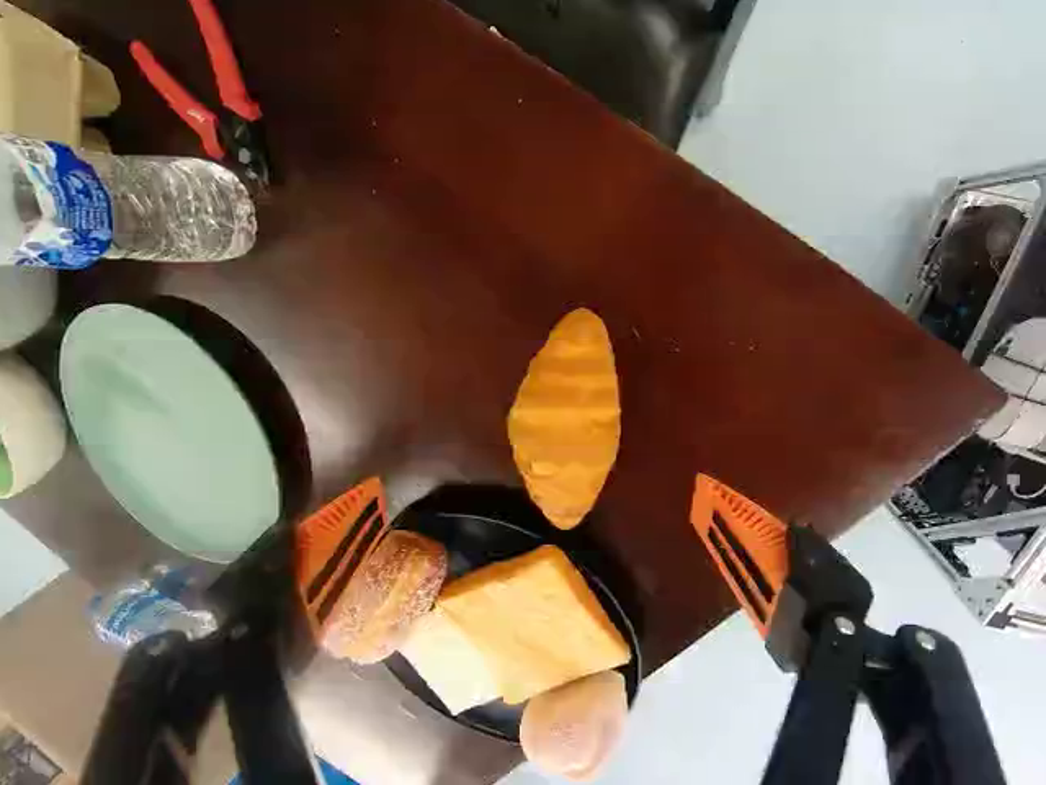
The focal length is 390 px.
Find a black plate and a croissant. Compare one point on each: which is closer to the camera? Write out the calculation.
Black plate: pixel (468, 530), depth ≈ 30.6 cm
Croissant: pixel (563, 422), depth ≈ 21.7 cm
Depths: 21.7 < 30.6
Answer: croissant
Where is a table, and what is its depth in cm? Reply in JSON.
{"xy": [425, 211], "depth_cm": 23.5}
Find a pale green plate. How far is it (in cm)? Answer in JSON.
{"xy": [165, 435], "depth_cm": 36.3}
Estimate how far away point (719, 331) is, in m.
0.22
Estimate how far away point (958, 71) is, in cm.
64.0
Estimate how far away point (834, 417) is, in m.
0.22
